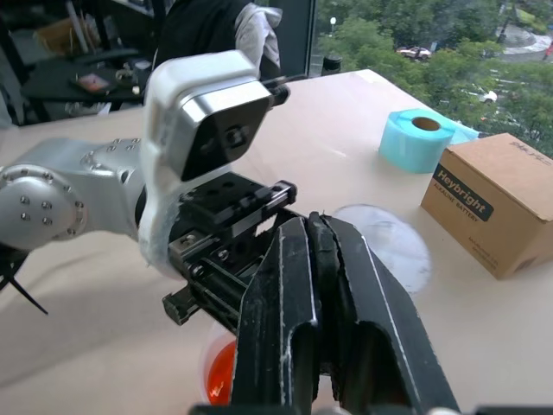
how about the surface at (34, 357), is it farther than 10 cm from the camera Yes
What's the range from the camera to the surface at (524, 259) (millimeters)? 316
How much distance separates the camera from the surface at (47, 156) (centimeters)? 21.0
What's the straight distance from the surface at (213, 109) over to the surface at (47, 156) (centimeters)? 14.6
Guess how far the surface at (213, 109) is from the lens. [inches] 4.9
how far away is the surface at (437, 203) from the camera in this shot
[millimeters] 390
